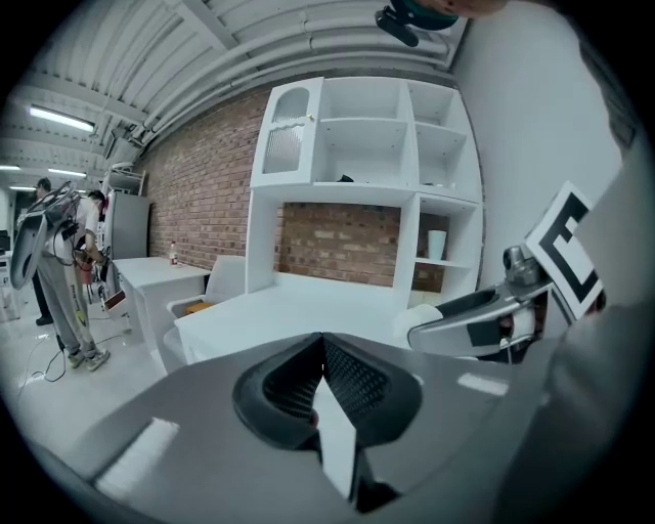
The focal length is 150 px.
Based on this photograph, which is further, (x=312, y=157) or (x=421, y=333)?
(x=312, y=157)

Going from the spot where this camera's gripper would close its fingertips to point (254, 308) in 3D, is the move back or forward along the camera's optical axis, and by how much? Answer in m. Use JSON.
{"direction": "forward", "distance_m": 0.457}

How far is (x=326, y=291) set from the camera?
846mm

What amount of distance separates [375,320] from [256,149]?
36.71 inches

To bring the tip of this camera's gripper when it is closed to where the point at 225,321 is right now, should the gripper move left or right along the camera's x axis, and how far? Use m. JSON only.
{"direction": "left", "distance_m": 0.329}

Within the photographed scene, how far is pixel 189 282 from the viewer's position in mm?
882

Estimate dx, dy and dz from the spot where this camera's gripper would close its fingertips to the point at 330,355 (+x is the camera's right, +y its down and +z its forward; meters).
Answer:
(-0.004, 0.011, -0.016)

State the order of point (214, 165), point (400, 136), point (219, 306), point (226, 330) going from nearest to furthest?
point (226, 330), point (219, 306), point (400, 136), point (214, 165)

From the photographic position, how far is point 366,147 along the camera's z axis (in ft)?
2.359

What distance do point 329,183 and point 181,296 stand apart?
3.804ft

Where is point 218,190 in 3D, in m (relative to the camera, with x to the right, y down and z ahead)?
(-0.875, -0.572, 1.077)

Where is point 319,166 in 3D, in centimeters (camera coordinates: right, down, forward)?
(-2.0, -43.4, 65.4)

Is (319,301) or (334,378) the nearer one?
(334,378)

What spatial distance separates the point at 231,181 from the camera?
104.0cm

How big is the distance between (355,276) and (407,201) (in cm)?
49.5

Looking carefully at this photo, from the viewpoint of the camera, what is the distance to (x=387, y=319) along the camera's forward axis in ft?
1.860

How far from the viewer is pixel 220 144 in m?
1.051

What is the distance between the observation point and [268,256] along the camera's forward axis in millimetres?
860

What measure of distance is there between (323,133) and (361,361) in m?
0.881

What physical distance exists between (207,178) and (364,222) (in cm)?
140.5

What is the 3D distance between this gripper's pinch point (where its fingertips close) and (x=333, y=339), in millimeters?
14

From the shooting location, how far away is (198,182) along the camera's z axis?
1.131 m

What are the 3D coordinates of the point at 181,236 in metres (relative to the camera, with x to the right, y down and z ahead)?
(-1.428, -0.228, 1.220)

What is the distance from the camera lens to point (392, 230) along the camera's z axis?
0.830 meters

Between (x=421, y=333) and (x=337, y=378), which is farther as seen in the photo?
(x=421, y=333)

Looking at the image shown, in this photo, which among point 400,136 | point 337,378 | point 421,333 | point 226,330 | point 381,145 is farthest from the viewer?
point 381,145

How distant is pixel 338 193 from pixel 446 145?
2.014 feet
